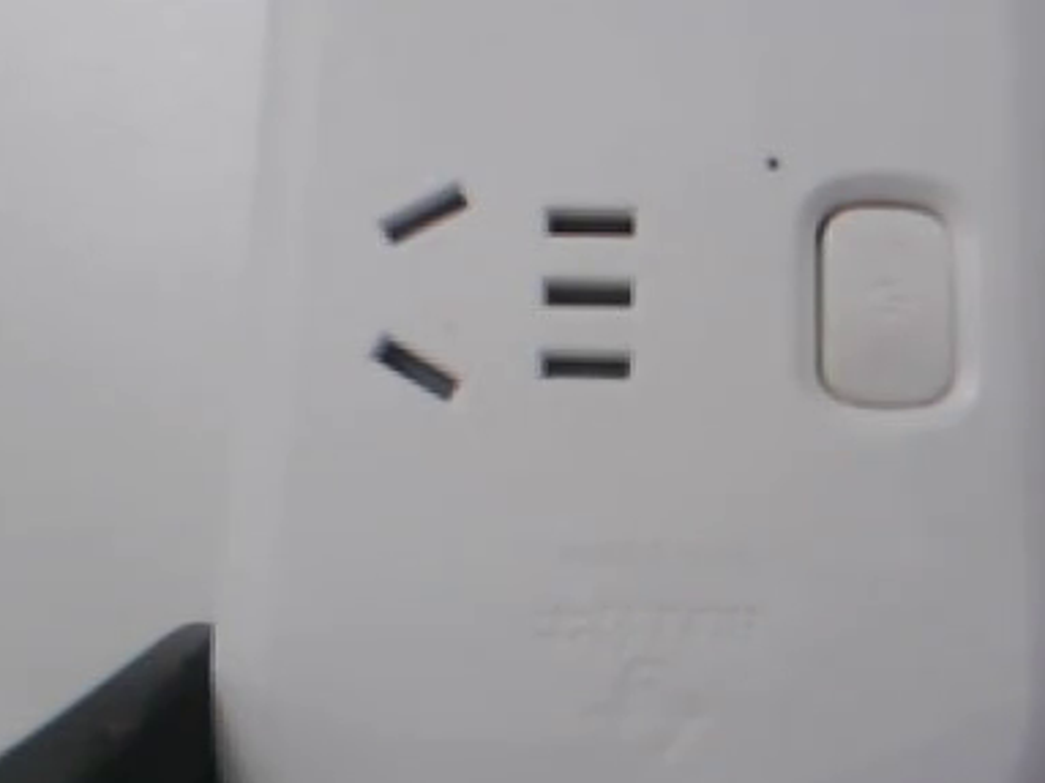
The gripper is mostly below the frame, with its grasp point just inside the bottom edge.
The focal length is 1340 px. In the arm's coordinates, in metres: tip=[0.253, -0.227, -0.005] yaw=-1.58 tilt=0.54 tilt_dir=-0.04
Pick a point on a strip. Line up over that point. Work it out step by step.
Strip: at (639, 500)
Where the gripper would land: (652, 769)
Gap right in the picture ≈ -0.002 m
Gap up in the picture ≈ 0.022 m
Picture right, in the arm's axes = (cos(yaw), sin(yaw)) = (cos(-1.58), sin(-1.58)) = (-0.009, -1.000)
Picture up, in the arm's axes = (-sin(yaw), cos(yaw)) = (1.000, -0.009)
Move = gap right × picture right + gap up × picture up = -0.002 × (-0.009, -1.000) + 0.022 × (1.000, -0.009) = (0.022, 0.002) m
Goal = tip + move = (0.253, -0.227) + (0.022, 0.002) = (0.275, -0.225) m
Length of the move = √(0.022² + 0.002²) = 0.022 m
Lined up to begin with (within 0.02 m)? 0.022 ≥ 0.02, so no
